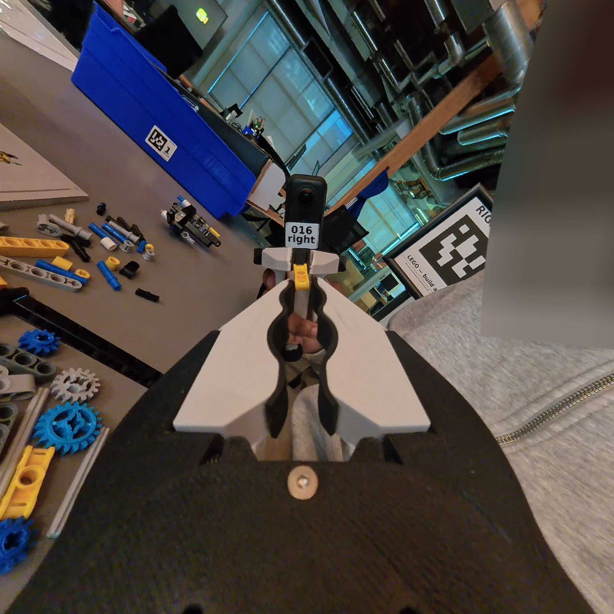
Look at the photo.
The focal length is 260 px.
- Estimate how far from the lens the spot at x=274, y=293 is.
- about 117 mm
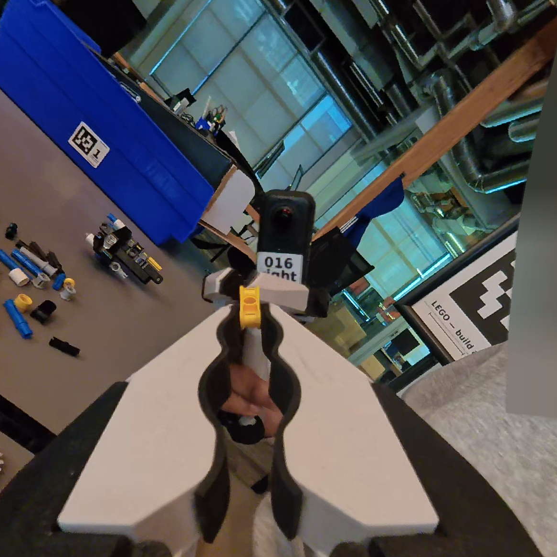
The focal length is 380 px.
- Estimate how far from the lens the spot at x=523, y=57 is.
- about 2820 mm
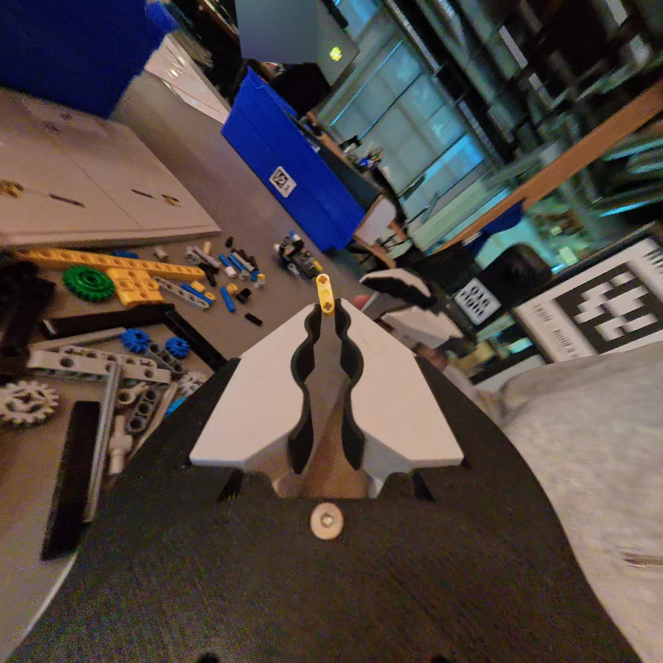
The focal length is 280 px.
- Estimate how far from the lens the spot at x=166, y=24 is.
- about 214 mm
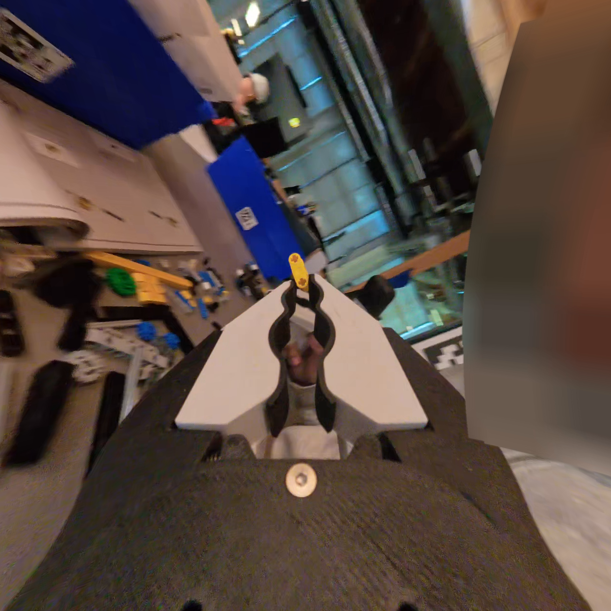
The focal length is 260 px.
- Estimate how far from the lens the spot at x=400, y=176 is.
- about 4983 mm
